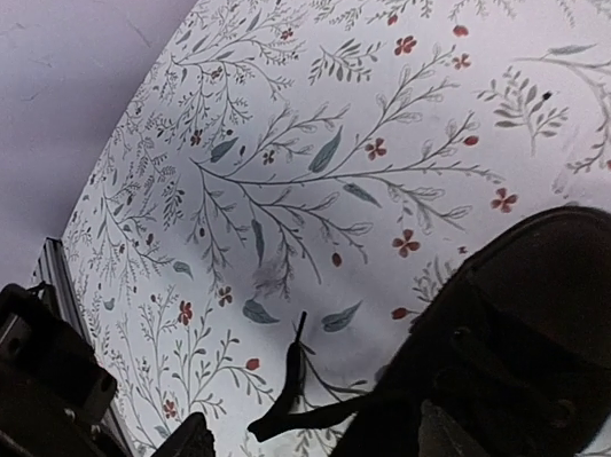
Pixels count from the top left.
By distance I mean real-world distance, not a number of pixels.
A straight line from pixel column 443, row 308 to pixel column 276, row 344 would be 5 inches long.
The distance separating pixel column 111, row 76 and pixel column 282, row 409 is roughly 22 inches.
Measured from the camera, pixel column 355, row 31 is 11 inches away.
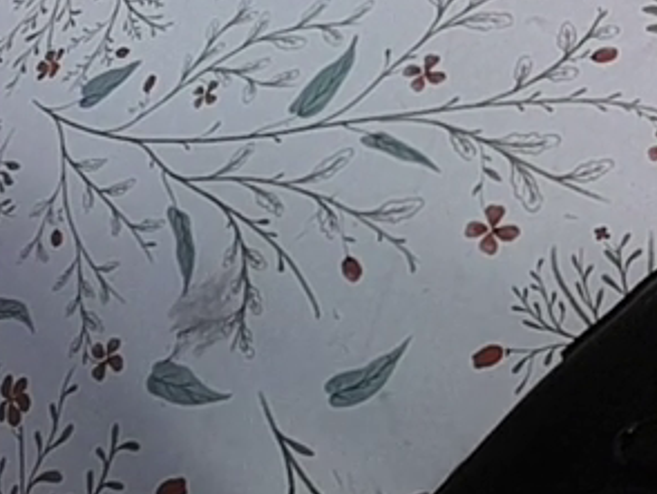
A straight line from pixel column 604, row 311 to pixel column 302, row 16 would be 6 inches long.
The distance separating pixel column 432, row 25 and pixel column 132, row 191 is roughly 5 inches.
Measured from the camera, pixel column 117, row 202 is 11 inches away.
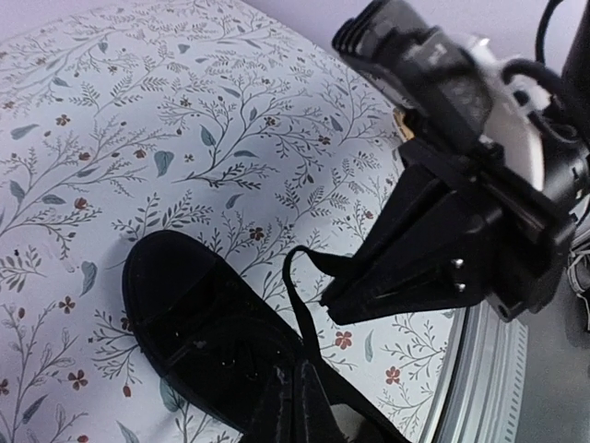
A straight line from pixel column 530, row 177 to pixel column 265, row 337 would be 7 inches long.
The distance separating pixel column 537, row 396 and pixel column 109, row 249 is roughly 22 inches.
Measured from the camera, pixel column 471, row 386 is 11 inches away.
